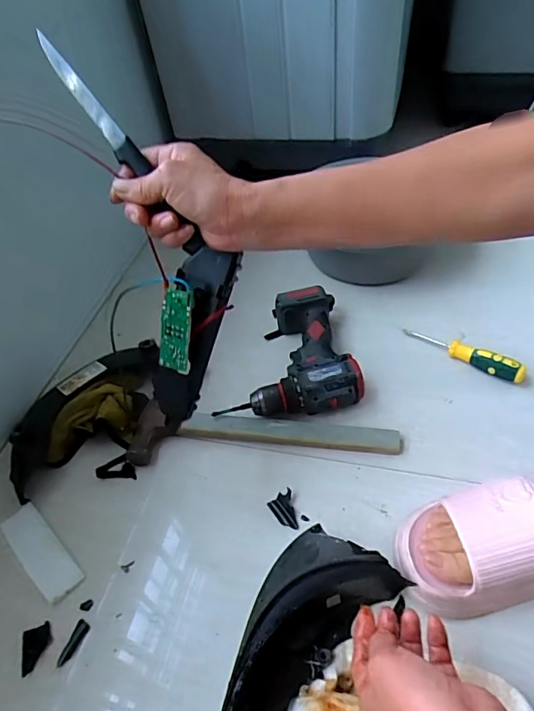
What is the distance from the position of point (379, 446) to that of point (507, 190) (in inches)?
13.10

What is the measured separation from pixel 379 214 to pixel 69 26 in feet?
2.281

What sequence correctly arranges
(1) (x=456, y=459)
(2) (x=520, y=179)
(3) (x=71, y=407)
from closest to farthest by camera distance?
1. (2) (x=520, y=179)
2. (1) (x=456, y=459)
3. (3) (x=71, y=407)

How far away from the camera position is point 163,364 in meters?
0.451

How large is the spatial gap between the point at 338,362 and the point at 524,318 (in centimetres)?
30.7

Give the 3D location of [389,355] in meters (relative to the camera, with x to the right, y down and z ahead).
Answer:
(0.177, 0.000, 0.680)

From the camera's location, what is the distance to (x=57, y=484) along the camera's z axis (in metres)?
0.585

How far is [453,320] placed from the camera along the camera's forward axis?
71.1 centimetres

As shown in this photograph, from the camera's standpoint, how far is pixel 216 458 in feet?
1.926

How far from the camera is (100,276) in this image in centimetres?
65.9

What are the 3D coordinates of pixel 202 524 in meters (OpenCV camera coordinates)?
(-0.072, 0.192, 0.527)

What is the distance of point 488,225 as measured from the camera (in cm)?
33.4

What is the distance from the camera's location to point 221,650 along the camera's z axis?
0.441 m

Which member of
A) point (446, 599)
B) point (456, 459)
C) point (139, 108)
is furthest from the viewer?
point (139, 108)

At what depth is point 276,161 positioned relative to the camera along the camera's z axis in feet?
3.220

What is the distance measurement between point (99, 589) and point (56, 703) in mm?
100

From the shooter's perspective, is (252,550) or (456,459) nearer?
(252,550)

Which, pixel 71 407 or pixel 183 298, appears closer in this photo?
pixel 183 298

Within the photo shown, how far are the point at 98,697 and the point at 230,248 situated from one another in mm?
422

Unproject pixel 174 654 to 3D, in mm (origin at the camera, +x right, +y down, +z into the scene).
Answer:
(-89, 287, 442)

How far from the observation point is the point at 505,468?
21.27 inches

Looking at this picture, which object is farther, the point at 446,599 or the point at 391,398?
the point at 391,398

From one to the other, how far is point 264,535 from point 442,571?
0.614ft
